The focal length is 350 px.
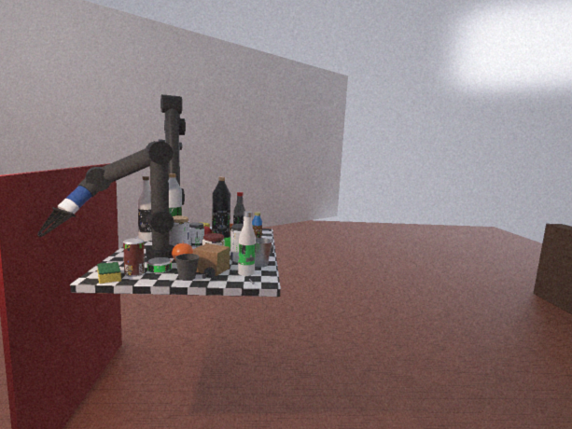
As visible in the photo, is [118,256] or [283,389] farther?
[283,389]

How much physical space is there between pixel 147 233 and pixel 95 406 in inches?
32.43

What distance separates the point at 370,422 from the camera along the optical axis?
1.616 metres

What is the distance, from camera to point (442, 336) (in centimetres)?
242.4

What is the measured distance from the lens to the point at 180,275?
3.956 feet

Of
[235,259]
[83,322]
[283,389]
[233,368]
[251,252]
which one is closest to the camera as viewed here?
[251,252]

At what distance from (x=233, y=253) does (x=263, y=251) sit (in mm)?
132

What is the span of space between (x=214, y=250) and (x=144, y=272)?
255mm

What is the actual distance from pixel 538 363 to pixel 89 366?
8.310 feet

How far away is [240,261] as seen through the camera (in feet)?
4.203

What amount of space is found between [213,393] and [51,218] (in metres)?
1.105

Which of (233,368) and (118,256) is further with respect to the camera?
(233,368)

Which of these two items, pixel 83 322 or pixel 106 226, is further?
pixel 106 226

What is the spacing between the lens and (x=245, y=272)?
128.0 cm

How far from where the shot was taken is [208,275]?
121.9 centimetres

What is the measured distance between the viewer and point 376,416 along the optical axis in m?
1.658

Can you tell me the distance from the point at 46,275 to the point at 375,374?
65.90 inches

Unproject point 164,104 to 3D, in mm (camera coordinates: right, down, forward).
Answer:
(-608, -549, 1763)

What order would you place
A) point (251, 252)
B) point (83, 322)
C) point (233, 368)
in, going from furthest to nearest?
point (233, 368) → point (83, 322) → point (251, 252)

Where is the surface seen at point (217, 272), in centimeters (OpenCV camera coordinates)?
(-24.5, 21.0, 126.8)

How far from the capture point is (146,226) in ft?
5.415

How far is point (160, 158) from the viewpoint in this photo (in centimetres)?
134.0

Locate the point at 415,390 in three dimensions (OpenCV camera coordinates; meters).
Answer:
(0.676, 0.918, 1.856)
